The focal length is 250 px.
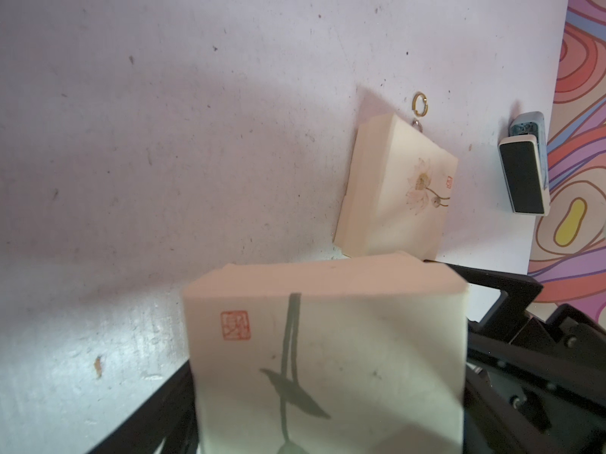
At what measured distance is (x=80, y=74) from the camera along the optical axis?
101 mm

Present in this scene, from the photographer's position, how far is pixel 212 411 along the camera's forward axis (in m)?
0.078

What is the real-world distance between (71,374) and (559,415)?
0.204m

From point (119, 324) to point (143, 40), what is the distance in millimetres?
115

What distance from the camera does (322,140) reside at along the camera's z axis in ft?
0.540

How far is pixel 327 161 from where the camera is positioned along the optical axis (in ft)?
0.557

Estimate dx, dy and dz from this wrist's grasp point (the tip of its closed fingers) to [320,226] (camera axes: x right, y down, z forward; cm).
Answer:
(0.5, -4.9, 7.9)

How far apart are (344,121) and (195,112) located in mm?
95

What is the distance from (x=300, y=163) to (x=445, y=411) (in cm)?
13.1

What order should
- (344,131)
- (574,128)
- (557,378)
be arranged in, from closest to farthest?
(557,378) < (344,131) < (574,128)

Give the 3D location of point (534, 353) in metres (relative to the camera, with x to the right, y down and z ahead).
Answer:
(0.096, 0.050, 0.099)

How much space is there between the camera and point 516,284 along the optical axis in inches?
6.71

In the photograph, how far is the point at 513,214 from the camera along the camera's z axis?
38.6 centimetres

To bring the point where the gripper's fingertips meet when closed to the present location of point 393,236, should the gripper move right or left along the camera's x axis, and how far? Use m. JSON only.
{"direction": "right", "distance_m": 0.054}

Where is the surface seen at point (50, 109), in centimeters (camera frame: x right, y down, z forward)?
(-9.1, -4.0, 9.9)

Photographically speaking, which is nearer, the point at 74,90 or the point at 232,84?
the point at 74,90

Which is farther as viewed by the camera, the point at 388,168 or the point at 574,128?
the point at 574,128

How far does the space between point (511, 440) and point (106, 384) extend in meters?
0.154

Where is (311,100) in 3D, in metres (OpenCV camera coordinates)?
(0.006, -0.073, 0.155)

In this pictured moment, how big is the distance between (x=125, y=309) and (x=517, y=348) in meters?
0.173

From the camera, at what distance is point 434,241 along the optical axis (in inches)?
7.61

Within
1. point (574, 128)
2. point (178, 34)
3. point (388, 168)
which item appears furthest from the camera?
point (574, 128)

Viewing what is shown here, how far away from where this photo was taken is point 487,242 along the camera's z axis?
1.118 feet

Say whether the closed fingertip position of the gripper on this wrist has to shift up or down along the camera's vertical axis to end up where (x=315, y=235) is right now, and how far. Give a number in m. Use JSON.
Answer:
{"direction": "up", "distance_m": 0.044}

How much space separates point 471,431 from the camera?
7.3 cm

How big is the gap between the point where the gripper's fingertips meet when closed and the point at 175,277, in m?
0.082

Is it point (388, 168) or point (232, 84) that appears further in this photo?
point (388, 168)
